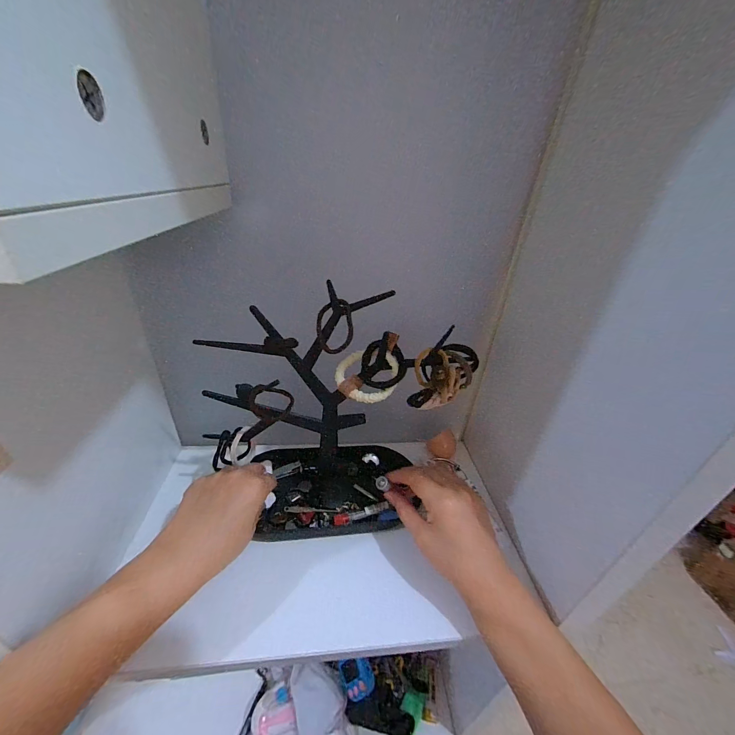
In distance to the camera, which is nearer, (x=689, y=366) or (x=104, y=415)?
(x=689, y=366)

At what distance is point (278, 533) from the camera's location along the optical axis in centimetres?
33.8

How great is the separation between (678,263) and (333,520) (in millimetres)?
381

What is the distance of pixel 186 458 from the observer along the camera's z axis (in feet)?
1.435

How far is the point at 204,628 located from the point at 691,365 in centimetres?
41.1

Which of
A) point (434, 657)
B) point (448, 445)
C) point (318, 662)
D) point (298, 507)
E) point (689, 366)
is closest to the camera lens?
point (689, 366)

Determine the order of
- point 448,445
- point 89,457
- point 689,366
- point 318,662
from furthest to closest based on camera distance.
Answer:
point 318,662 → point 448,445 → point 89,457 → point 689,366

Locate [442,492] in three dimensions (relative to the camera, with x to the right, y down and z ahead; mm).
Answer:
(69, 115, 291)

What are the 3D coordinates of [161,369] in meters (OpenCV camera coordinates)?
(-0.247, 0.002, 0.380)

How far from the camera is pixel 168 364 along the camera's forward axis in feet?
1.268

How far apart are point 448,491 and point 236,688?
0.568 metres

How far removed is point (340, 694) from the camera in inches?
20.00

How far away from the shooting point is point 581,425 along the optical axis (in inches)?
10.94

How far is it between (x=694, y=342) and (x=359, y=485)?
0.342 meters

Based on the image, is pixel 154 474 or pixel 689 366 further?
pixel 154 474

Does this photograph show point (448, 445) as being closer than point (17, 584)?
No

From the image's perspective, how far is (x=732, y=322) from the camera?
185mm

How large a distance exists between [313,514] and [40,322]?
0.977 ft

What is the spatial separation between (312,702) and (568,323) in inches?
25.78

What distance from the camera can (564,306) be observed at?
308 millimetres

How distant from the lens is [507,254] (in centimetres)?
37.3

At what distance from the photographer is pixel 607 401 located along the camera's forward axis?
25.6 cm

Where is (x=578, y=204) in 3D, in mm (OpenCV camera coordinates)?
(200, -154, 300)
